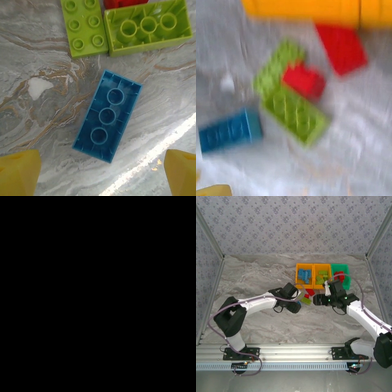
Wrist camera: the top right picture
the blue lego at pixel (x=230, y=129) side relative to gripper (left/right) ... Left
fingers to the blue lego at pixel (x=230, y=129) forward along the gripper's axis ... 13.8 centimetres
